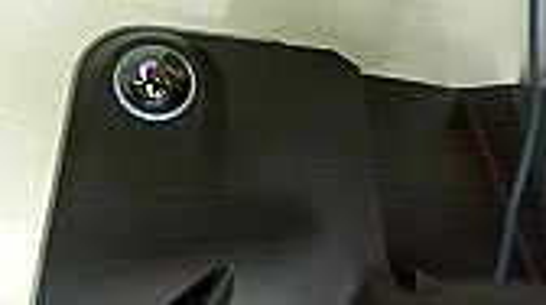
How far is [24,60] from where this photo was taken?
1.383 ft

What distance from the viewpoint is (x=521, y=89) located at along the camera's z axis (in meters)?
0.337

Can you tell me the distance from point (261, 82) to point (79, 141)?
128mm

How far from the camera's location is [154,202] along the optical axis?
185 mm

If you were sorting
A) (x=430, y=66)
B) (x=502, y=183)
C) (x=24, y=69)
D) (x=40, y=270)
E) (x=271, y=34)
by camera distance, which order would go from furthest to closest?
(x=430, y=66), (x=271, y=34), (x=24, y=69), (x=502, y=183), (x=40, y=270)

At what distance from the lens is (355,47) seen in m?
0.606

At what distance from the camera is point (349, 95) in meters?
0.250

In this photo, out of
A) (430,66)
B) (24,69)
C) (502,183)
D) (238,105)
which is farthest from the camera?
(430,66)

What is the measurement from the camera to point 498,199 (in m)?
0.327

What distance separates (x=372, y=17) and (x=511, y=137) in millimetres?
415

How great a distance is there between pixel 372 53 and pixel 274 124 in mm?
482

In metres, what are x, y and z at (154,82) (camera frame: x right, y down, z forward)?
(-0.077, -0.045, 0.191)

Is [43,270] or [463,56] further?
[463,56]

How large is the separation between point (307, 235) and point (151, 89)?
0.472 ft

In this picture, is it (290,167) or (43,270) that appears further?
(290,167)

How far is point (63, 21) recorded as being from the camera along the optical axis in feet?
1.457

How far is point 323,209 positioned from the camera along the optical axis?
216 mm

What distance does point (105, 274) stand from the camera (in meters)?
0.170

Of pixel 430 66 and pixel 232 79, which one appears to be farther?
pixel 430 66

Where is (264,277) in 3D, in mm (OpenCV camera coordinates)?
(-5, 81, 192)

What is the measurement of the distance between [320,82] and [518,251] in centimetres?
27.2

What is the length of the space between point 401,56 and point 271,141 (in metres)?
0.543

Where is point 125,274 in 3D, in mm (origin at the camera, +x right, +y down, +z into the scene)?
(-86, 71, 172)
